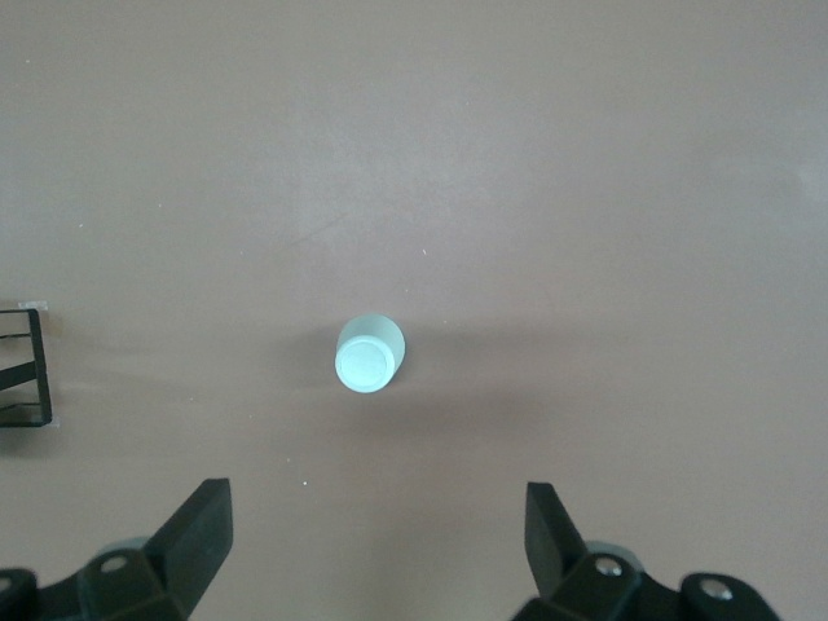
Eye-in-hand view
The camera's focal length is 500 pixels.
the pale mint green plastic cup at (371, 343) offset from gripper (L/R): left by 2.9 cm
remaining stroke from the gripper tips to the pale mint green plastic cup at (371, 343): 31.1 cm
